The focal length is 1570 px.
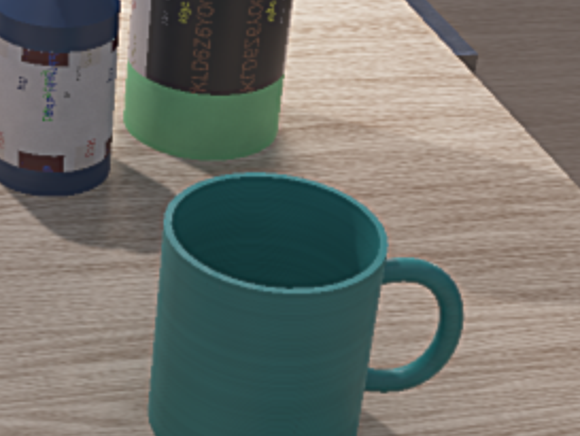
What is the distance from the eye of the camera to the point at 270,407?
0.614m

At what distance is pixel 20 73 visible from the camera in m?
0.767

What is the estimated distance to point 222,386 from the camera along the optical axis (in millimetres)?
612

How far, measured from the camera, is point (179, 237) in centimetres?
64.6

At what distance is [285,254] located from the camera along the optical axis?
677 mm

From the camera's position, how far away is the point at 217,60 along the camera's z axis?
0.822m

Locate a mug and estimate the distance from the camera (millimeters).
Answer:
(275, 349), 600 millimeters

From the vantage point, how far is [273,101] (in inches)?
33.84

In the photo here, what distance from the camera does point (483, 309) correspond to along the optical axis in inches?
30.03
